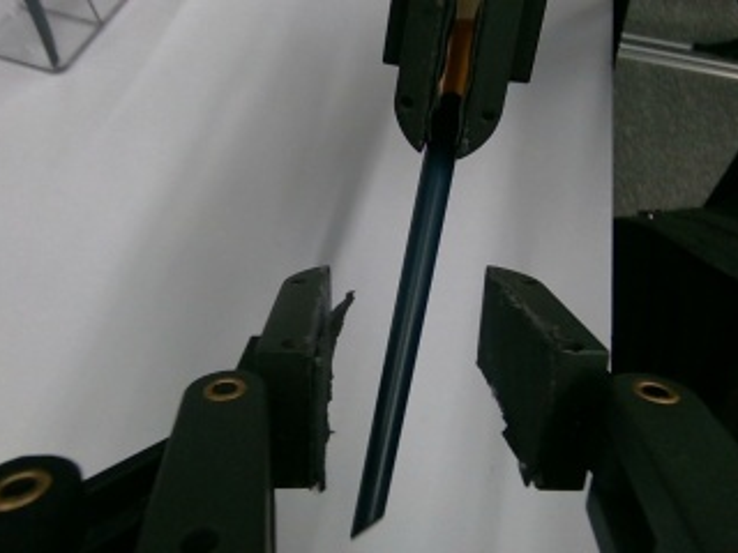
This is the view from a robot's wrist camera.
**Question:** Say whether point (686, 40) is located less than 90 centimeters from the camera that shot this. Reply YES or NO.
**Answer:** NO

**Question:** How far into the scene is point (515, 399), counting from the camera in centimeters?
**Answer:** 8.8

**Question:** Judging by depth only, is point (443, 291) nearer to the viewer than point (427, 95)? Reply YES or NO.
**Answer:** NO

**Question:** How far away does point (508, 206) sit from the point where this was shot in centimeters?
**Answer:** 24.7

